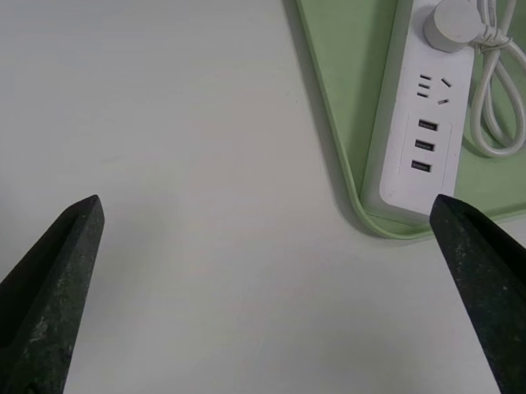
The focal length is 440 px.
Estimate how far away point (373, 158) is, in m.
0.286
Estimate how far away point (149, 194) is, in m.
0.289
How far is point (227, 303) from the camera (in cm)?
28.1
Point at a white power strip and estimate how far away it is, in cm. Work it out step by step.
Position in the image: (428, 73)
Endpoints: (380, 89), (466, 105)
Size in pixels = sqrt((466 - 380)**2 + (105 - 89)**2) = 87 px
Actual size ~ 5.5 cm
Depth = focal length * actual size / size in pixels = 440 * 5.5 / 87 = 27.8 cm
